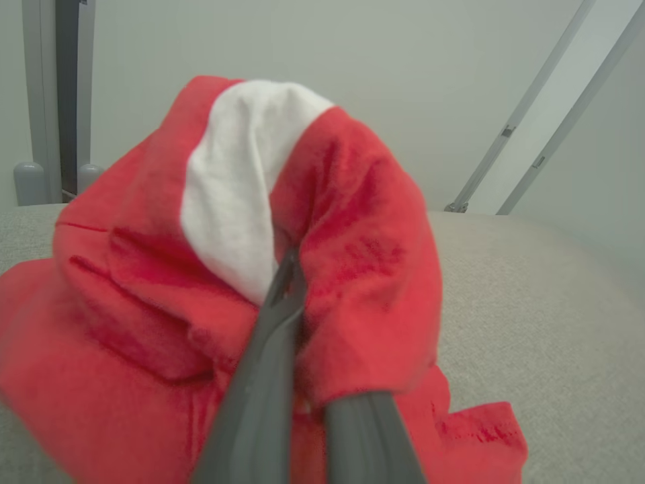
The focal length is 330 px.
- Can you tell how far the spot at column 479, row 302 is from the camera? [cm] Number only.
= 30.7
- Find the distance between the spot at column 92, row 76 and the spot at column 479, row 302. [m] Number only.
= 0.557
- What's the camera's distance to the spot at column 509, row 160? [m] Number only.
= 1.042
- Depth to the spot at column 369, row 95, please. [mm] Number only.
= 692
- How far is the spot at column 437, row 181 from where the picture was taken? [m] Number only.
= 1.016
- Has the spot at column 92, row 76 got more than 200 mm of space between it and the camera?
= yes
